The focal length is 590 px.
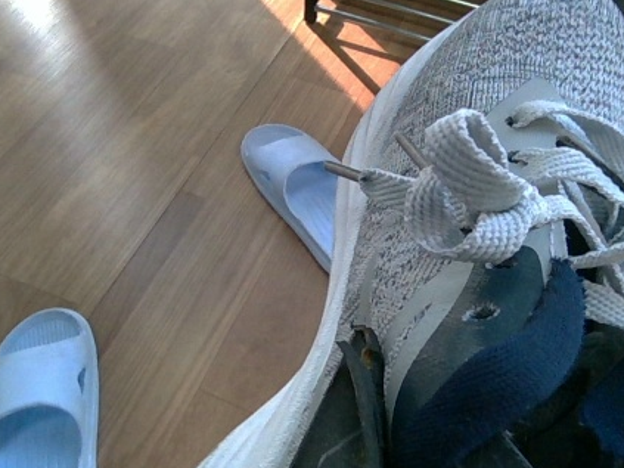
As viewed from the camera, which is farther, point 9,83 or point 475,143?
point 9,83

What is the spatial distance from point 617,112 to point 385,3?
2.875 ft

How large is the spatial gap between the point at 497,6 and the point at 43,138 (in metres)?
0.72

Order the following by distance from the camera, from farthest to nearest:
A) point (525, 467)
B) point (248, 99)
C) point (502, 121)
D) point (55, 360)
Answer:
point (248, 99) > point (55, 360) > point (502, 121) > point (525, 467)

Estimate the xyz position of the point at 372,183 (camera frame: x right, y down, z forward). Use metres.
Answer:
(0.013, -0.011, 0.124)

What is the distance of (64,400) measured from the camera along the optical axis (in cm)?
52.9

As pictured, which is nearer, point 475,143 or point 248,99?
point 475,143

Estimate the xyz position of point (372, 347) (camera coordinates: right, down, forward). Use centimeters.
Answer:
(0.9, 1.7, 8.9)

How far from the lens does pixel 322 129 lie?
2.561ft

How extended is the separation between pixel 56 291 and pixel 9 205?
14.3cm

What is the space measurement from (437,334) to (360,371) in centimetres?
1.2

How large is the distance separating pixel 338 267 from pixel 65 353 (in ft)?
1.65

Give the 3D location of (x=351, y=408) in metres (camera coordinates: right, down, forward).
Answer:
(0.005, 0.022, 0.075)

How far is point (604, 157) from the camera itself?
124 millimetres

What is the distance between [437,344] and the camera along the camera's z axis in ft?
0.27

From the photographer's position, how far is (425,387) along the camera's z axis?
0.08 m

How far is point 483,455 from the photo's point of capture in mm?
68

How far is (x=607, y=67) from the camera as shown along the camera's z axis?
0.16 meters

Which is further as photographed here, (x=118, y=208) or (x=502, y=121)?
(x=118, y=208)

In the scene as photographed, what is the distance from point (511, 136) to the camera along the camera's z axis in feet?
0.40

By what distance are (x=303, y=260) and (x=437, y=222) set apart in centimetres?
58.2

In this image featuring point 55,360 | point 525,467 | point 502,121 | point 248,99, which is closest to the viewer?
point 525,467

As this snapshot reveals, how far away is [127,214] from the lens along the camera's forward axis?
701 millimetres
